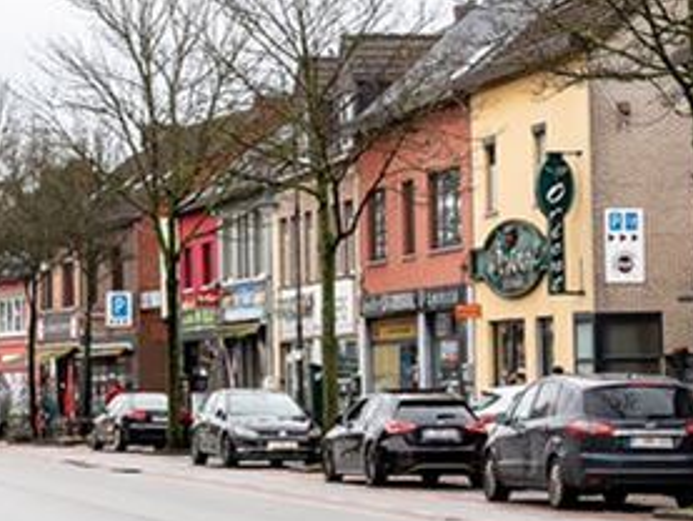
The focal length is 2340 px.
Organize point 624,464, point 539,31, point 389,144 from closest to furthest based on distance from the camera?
point 624,464, point 539,31, point 389,144

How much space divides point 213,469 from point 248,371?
21.2 meters

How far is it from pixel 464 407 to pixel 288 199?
2475 cm

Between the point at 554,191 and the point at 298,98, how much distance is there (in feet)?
18.7

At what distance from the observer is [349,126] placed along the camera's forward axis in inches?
2031

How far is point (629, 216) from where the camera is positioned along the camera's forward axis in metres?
43.7

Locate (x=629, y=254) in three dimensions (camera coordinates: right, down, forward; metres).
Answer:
(5.25, -0.11, 43.78)

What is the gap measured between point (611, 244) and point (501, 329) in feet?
19.5

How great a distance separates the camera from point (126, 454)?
5545 centimetres

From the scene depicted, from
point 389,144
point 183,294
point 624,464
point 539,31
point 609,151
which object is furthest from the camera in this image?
point 183,294

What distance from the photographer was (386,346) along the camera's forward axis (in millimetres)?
56318

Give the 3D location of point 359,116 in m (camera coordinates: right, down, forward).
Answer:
(0.28, -3.26, 53.18)

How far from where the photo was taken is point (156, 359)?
7686 cm

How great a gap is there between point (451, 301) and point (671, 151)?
302 inches

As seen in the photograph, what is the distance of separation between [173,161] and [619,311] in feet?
47.3

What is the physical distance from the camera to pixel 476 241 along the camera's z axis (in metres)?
50.4

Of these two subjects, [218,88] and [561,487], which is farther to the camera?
[218,88]

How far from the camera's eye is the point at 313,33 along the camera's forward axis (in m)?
47.8

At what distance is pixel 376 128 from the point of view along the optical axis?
48961 mm

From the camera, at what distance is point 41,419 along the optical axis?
71167 mm

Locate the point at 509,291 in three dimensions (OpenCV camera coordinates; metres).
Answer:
(3.31, 0.64, 47.89)

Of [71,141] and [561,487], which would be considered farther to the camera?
[71,141]

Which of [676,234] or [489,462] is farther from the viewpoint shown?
[676,234]
